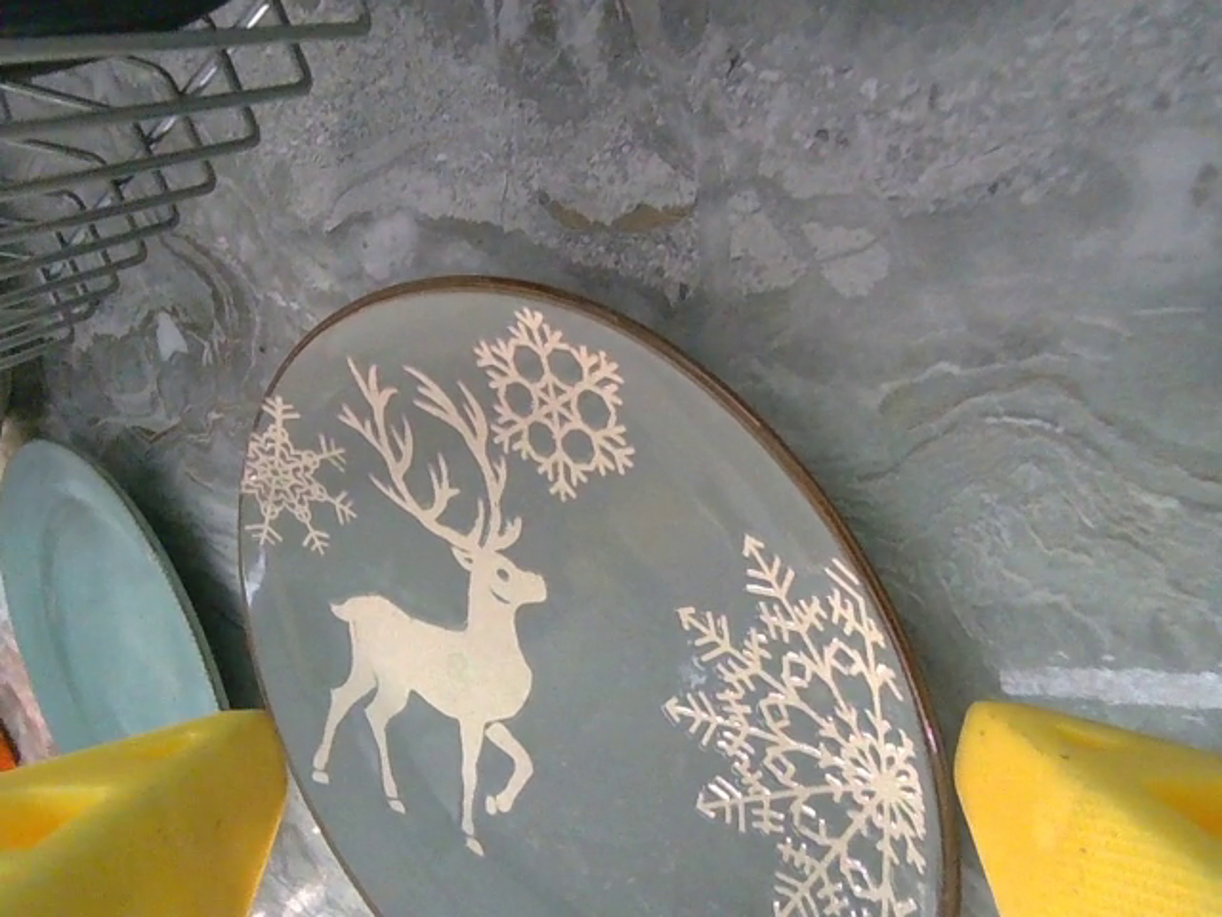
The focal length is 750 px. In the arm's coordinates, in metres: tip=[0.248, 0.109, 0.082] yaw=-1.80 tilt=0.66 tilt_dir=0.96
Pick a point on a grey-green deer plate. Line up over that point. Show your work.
Grey-green deer plate: pixel (583, 660)
Where the gripper would land: (795, 596)
Offset right in the picture ≈ -0.057 m
Offset up in the picture ≈ -0.033 m
Picture right, in the arm's axes = (cos(yaw), sin(yaw)) = (cos(-1.80), sin(-1.80)) = (-0.227, -0.974)
Picture up, in the arm's axes = (-sin(yaw), cos(yaw)) = (0.974, -0.227)
Move = offset right × picture right + offset up × picture up = -0.057 × (-0.227, -0.974) + (-0.033) × (0.974, -0.227) = (-0.019, 0.063) m
New position = tip + move = (0.248, 0.109) + (-0.019, 0.063) = (0.229, 0.172) m
Length of the move = √((-0.019)² + 0.063²) = 0.066 m
Lined up before moving (within 0.02 m)? 0.066 ≥ 0.02, so no
